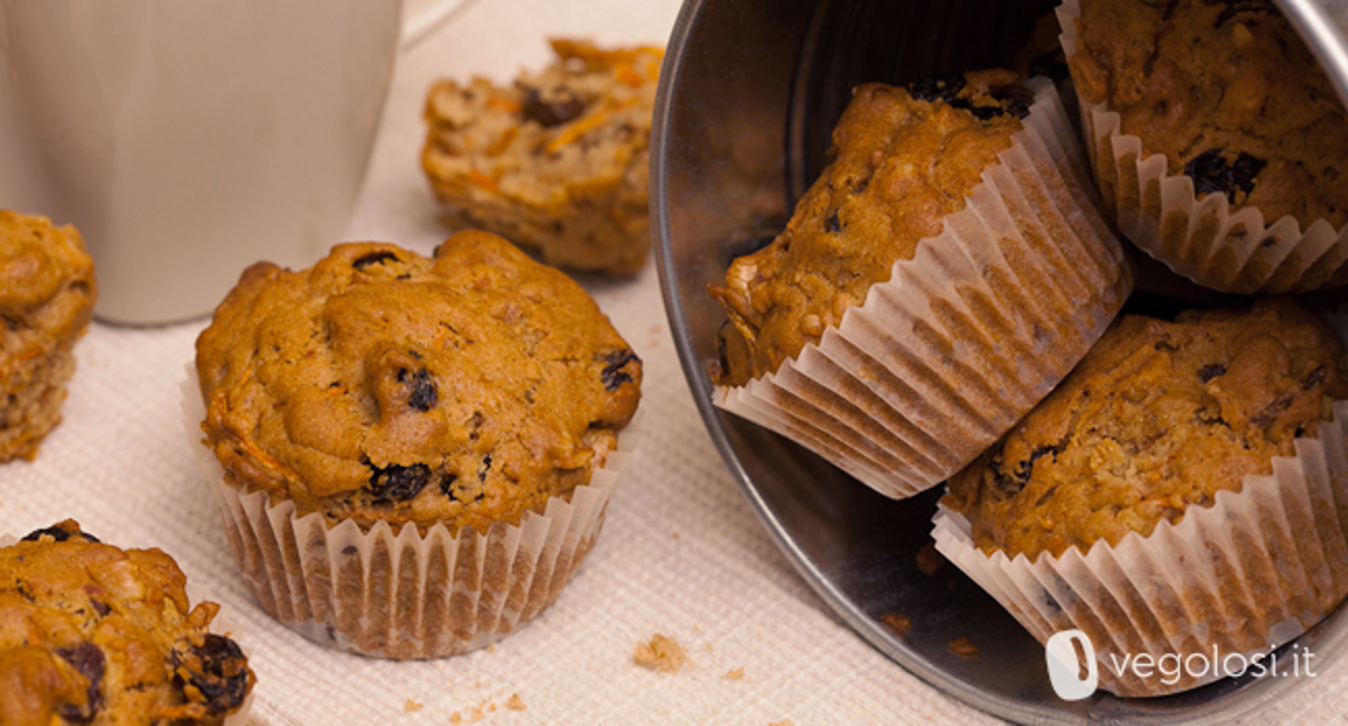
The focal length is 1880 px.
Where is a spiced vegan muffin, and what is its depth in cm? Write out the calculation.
Position in the image: (413, 438)
Opposite edges: (222, 496), (637, 368)
Span in the image = sqrt((637 - 222)**2 + (496 - 368)**2) = 434 px
True span ~ 7.1 cm
Distance = focal length * true span / span in the image = 1880 * 7.1 / 434 = 30.8 cm
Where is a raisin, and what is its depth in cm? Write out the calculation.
Position in the image: (1222, 173)
Opposite edges: (1185, 173), (1259, 171)
Span in the image = sqrt((1259 - 1185)**2 + (173 - 171)**2) = 74 px
True span ~ 1.1 cm
Distance = focal length * true span / span in the image = 1880 * 1.1 / 74 = 27.9 cm
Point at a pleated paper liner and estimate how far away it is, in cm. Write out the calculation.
Position in the image: (403, 565)
Opposite edges: (237, 556), (573, 569)
Span in the image = sqrt((573 - 237)**2 + (569 - 556)**2) = 336 px
True span ~ 5.6 cm
Distance = focal length * true span / span in the image = 1880 * 5.6 / 336 = 31.3 cm
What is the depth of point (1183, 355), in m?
0.301
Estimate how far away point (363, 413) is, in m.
0.301
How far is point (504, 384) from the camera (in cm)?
31.0
